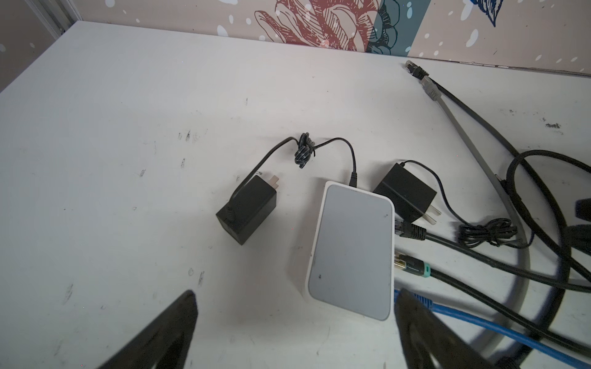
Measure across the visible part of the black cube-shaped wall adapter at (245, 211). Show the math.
Physical size ≈ 5.1 cm
Opposite edges: (227, 231), (271, 185)
Size in pixels = √((271 - 227)² + (231 - 185)²) = 64 px
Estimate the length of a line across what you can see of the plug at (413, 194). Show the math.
Physical size ≈ 4.0 cm
Opposite edges: (398, 214), (423, 182)
Size in pixels = √((423 - 398)² + (214 - 182)²) = 41 px
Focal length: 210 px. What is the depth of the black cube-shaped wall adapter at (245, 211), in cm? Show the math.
Distance from the camera = focal length × physical size / size in pixels = 210 × 5.1 / 64 = 16.7 cm
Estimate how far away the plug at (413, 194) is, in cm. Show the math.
Distance from the camera = focal length × physical size / size in pixels = 210 × 4.0 / 41 = 20.5 cm
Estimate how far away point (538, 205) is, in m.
0.249
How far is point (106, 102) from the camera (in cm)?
26.3
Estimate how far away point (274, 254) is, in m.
0.192
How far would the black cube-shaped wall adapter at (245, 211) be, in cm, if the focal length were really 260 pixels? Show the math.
Distance from the camera = focal length × physical size / size in pixels = 260 × 5.1 / 64 = 20.7 cm
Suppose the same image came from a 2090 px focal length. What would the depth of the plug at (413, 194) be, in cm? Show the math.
Distance from the camera = focal length × physical size / size in pixels = 2090 × 4.0 / 41 = 203.9 cm
